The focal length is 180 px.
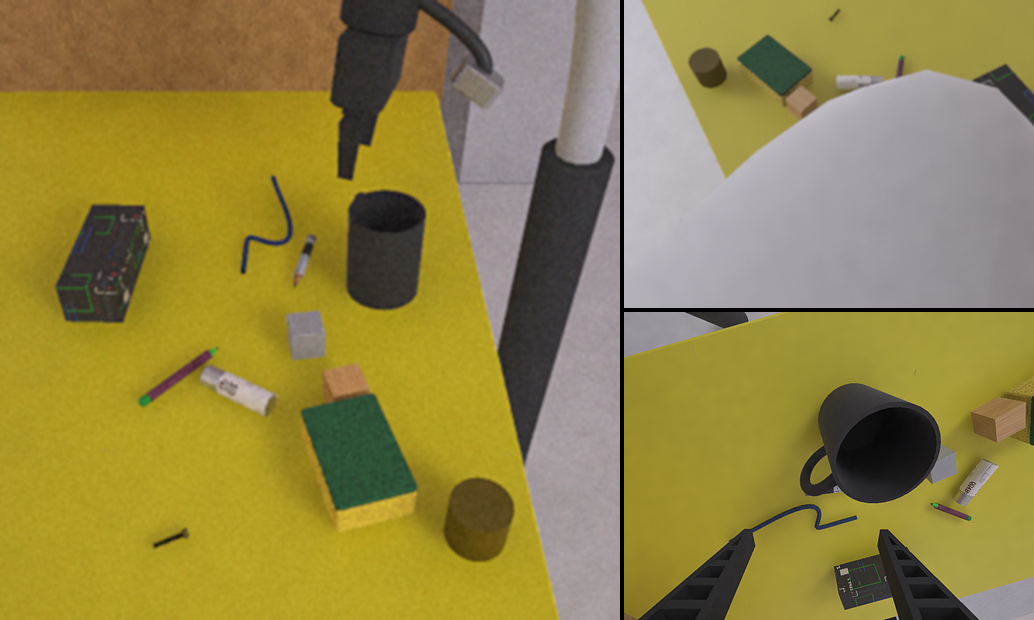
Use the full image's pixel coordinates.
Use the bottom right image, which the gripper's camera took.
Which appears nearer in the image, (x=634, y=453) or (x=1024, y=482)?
(x=634, y=453)

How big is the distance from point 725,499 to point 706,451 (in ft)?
0.219

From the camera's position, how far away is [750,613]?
0.379 meters

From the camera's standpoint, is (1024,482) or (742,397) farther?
(1024,482)

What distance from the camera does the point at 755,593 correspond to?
0.347 meters

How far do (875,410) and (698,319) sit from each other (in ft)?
3.296

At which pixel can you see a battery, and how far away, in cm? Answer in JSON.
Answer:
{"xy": [974, 481], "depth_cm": 25.8}

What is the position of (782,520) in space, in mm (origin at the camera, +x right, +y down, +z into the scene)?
(-67, 79, 266)

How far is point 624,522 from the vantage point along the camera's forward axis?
23.0 centimetres

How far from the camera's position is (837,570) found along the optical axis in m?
0.330

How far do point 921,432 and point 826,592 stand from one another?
1.246 ft

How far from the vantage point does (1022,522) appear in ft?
1.165

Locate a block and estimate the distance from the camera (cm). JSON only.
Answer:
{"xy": [998, 418], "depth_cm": 19.4}

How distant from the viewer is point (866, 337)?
6.65 inches

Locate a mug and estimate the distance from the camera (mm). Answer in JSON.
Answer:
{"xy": [873, 445], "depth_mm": 210}

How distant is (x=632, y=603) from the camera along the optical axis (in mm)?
309

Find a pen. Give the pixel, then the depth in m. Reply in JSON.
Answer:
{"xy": [951, 512], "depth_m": 0.295}

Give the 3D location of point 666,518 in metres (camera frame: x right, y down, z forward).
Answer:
(-0.208, 0.066, 0.235)

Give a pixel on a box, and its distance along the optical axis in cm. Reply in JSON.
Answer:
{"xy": [862, 582], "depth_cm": 30.5}

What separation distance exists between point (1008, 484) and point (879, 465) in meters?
0.267

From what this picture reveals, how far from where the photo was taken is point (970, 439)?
0.242 metres

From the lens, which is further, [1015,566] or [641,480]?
[1015,566]

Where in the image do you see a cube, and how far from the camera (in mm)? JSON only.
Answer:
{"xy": [943, 465], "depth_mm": 216}
